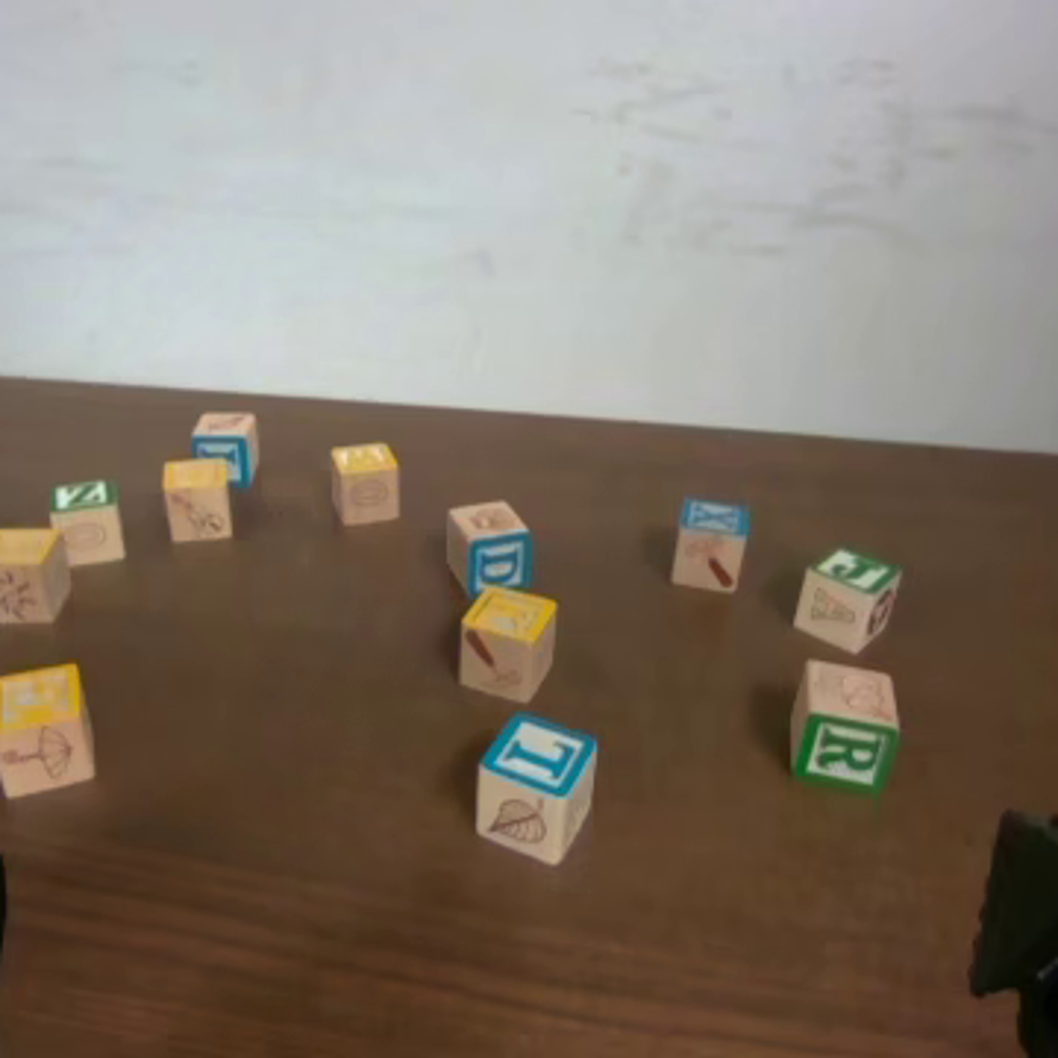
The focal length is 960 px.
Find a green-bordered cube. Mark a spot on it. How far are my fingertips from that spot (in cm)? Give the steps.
Where the fingertips would meet: pixel (439, 876), depth ≈ 9.5 cm
Green-bordered cube: pixel (844, 721), depth ≈ 33.3 cm
Forward = object depth - fingertip depth = 33.3 - 9.5 = 23.8 cm
Right of the fingertips ≈ 14.1 cm
Down from the fingertips ≈ 3.4 cm
Straight-line distance = √(forward² + right² + down²) = √(23.8² + 14.1² + 3.4²) = 27.9 cm
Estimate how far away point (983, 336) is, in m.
0.56
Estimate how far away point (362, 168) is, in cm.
56.8
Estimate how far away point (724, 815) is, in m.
0.33
